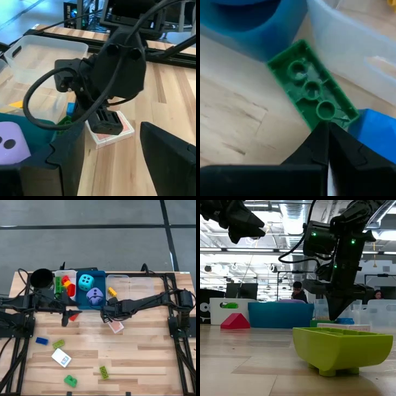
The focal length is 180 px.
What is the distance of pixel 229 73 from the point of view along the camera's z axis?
0.143m

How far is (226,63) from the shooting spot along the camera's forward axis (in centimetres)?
14.4

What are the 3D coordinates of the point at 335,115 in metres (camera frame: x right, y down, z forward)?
(0.025, 0.012, 0.116)

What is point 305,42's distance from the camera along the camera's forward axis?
0.390ft

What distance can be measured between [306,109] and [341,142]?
0.157ft

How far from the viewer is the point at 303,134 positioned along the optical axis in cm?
13.5

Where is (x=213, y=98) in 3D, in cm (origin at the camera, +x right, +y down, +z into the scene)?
(-6.5, 0.0, 14.2)

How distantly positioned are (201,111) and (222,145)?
0.031m

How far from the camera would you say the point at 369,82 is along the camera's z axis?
136mm

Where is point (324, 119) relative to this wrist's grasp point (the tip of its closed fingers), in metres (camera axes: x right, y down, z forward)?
(-0.002, -0.005, 0.006)

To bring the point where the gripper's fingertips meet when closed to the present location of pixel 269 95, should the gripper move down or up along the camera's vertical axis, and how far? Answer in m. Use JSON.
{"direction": "up", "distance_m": 0.021}

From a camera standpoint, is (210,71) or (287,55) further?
(210,71)

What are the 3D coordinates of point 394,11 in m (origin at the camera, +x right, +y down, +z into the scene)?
(0.078, -0.069, 0.136)

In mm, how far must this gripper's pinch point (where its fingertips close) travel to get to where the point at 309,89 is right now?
30

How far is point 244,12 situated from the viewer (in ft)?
0.481

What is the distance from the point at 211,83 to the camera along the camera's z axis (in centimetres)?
14.3

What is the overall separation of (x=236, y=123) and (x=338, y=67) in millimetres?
91

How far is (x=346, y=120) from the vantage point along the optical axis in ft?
0.380

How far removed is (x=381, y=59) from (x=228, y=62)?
122mm

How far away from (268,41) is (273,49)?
1.9 cm

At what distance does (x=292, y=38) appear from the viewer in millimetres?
134

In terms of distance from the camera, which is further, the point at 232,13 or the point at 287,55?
the point at 232,13

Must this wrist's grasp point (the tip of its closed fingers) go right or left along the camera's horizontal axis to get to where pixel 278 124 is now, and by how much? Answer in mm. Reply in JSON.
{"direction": "left", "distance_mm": 33}

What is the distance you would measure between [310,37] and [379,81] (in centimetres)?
6.6

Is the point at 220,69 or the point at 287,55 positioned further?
the point at 220,69
